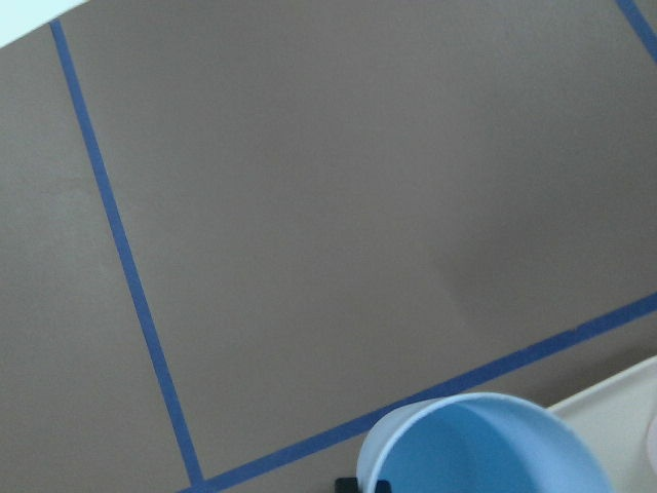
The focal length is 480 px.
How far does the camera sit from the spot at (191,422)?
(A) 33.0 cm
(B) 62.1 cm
(A)
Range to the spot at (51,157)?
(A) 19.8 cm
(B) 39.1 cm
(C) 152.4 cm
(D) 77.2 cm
(B)
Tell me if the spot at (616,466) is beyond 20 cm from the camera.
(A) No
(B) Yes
(B)
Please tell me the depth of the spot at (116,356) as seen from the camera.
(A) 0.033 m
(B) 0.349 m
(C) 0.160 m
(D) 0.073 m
(B)
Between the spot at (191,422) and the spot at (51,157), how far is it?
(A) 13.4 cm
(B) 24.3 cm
(B)
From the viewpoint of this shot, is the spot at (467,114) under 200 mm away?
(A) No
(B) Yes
(A)
